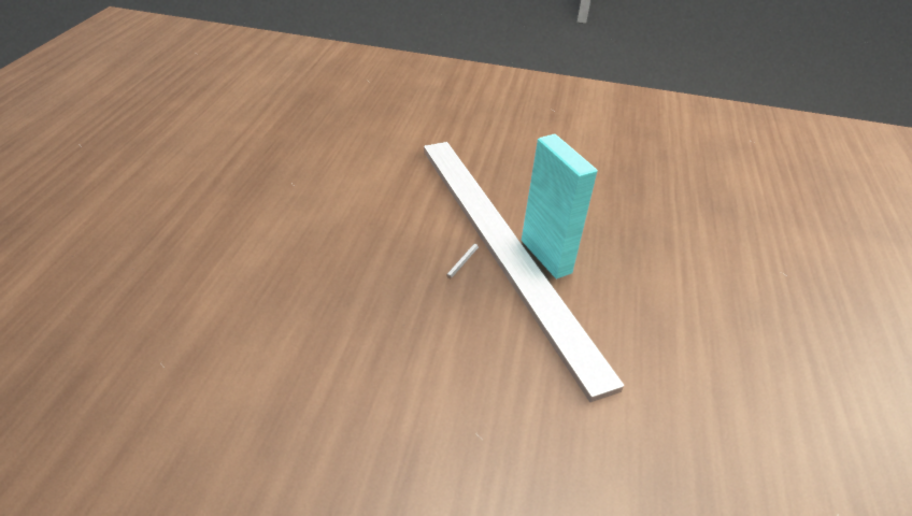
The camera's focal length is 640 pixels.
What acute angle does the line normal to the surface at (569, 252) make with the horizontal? ~0°.
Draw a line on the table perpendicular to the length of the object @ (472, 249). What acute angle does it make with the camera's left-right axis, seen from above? ~27°.
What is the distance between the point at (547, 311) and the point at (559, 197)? ~6 centimetres.
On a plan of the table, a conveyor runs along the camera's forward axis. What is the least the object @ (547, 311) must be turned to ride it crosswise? ~68°.
